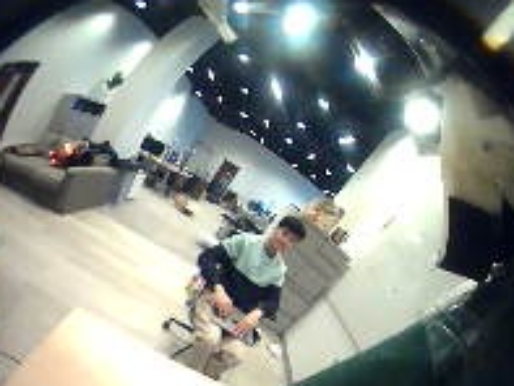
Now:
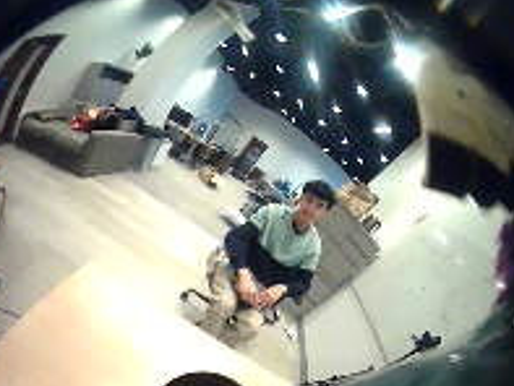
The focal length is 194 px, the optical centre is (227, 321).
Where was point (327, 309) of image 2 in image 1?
[305, 322]
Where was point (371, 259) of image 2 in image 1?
[343, 269]
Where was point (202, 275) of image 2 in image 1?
[182, 303]
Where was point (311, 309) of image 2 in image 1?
[290, 324]
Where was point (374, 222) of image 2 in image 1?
[342, 234]
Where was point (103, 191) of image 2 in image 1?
[82, 228]
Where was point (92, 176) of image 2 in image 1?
[71, 212]
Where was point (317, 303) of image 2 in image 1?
[295, 318]
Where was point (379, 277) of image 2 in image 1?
[353, 285]
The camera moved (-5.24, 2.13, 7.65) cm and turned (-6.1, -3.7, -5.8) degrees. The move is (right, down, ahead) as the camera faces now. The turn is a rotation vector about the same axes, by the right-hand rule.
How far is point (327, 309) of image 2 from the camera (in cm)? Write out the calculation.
Same point in image 1: (305, 322)
Lens distortion: too large to triangulate
Estimated depth ≈ 211.9 cm
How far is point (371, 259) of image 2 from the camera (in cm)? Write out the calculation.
Same point in image 1: (343, 269)
Lens distortion: too large to triangulate
Estimated depth ≈ 179.3 cm
